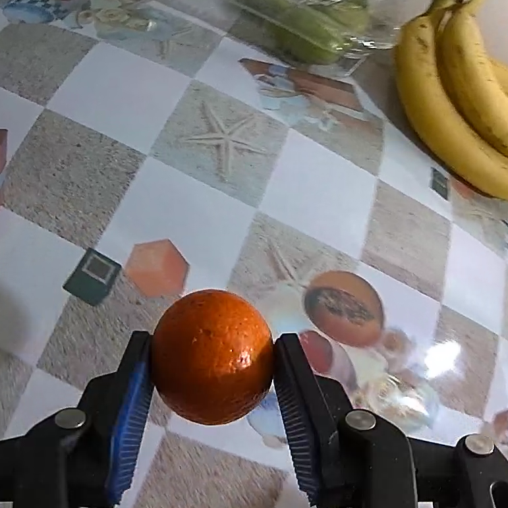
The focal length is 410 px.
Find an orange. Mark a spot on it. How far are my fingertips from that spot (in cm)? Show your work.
Where the fingertips would meet: pixel (208, 341), depth ≈ 13.1 cm
Orange: pixel (211, 344), depth ≈ 10.0 cm
Forward = object depth - fingertip depth = 10.0 - 13.1 = -3.1 cm
Right of the fingertips ≈ 0.1 cm
Down from the fingertips ≈ -0.7 cm
Total distance = √(forward² + right² + down²) = √((-3.1)² + 0.1² + (-0.7)²) = 3.2 cm
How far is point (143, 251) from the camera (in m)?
0.198
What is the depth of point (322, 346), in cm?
20.1
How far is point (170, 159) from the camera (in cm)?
21.7
